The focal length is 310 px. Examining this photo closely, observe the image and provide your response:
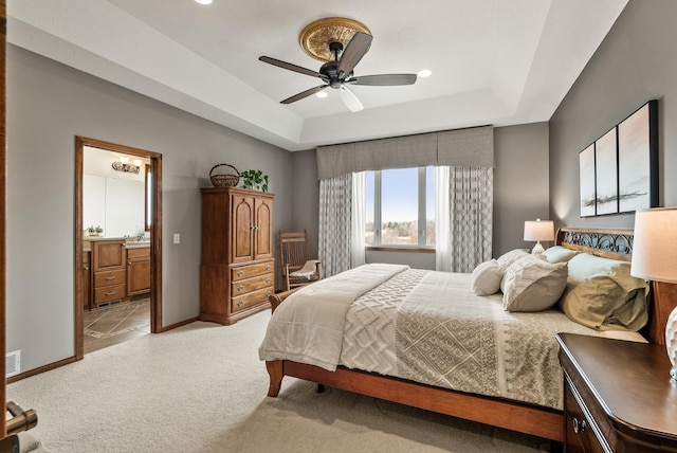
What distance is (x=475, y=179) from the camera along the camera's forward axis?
174 inches

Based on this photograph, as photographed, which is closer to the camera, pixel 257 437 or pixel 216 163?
pixel 257 437

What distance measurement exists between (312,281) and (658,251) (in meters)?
4.34

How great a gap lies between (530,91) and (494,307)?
2.53 meters

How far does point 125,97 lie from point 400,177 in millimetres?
3770

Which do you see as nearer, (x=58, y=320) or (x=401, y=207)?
(x=58, y=320)

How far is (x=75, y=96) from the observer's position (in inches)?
110

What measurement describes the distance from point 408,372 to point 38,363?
9.93 ft

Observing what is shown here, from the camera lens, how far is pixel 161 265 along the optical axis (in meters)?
3.55

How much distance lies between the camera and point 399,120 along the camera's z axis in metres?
4.46

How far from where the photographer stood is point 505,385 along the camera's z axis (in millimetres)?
1622

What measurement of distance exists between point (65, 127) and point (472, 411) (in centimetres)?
385

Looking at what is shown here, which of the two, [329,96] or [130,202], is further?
[130,202]

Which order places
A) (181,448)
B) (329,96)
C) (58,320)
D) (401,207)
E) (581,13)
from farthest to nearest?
(401,207) > (329,96) > (58,320) > (581,13) > (181,448)

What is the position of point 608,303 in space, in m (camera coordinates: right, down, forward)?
(1.41, 0.40, 1.61)

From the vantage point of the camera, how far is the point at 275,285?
5.33m

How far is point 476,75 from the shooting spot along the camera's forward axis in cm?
353

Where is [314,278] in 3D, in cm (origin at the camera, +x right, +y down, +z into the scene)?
(-39, 86, 503)

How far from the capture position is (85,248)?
4.45m

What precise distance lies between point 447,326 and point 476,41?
2637 millimetres

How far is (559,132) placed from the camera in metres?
3.62

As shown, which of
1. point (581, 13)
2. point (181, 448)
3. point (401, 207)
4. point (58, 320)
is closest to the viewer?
point (181, 448)

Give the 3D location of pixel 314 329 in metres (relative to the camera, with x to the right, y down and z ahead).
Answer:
(-0.16, 0.69, 2.06)
